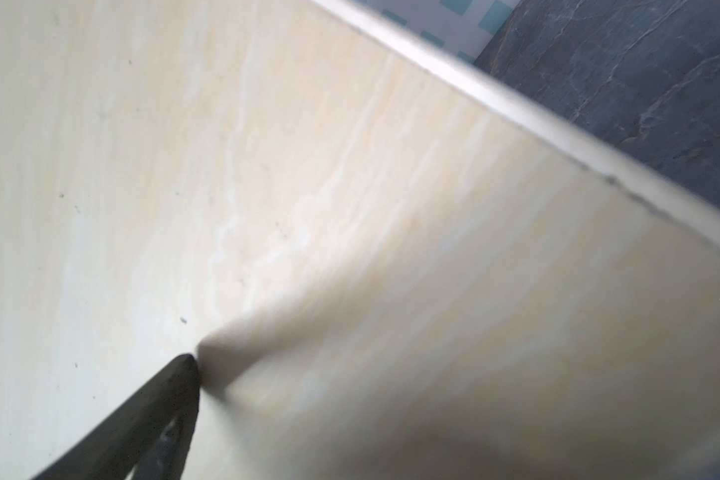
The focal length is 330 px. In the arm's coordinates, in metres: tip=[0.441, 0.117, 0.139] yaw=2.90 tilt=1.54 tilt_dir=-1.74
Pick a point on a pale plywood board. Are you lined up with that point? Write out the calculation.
Pale plywood board: pixel (225, 164)
Where the gripper would land if lowered vertically: (357, 381)
Offset right in the picture ≈ 0.039 m (measured in the arm's xy plane; from this camera angle, the point appears left of the landing spot)
Offset up in the picture ≈ 0.016 m
Picture right, in the arm's axes = (cos(yaw), sin(yaw)) = (cos(2.90), sin(2.90)) = (-0.971, 0.239)
Picture up, in the arm's axes = (-sin(yaw), cos(yaw)) = (-0.239, -0.971)
Move = offset right × picture right + offset up × picture up = 0.039 × (-0.971, 0.239) + 0.016 × (-0.239, -0.971) = (-0.042, -0.006) m
Goal = tip + move = (0.441, 0.117) + (-0.042, -0.006) = (0.399, 0.111) m
Distance to move = √((-0.042)² + (-0.006)²) = 0.042 m
Lined up (within 0.02 m)? 0.042 ≥ 0.02, so no
